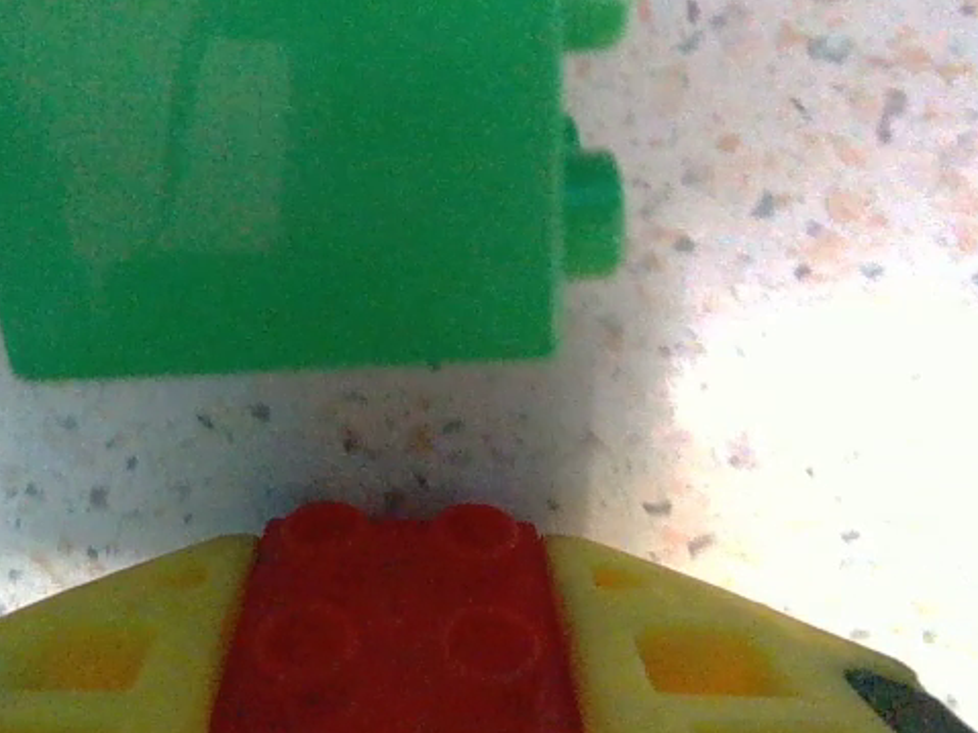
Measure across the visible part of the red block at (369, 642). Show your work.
Physical span: about 2.8 cm
Edge pixels: (233, 642), (564, 642)
Apparent span = 564 - 233 = 331 px
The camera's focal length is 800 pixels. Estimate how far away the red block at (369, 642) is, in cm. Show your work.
Distance from the camera = focal length * physical span / apparent span = 800 * 2.8 / 331 = 6.8 cm
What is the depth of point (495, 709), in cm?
6.2
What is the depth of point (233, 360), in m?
0.054
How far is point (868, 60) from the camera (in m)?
0.074
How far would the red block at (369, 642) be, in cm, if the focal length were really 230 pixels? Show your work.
Distance from the camera = focal length * physical span / apparent span = 230 * 2.8 / 331 = 1.9 cm
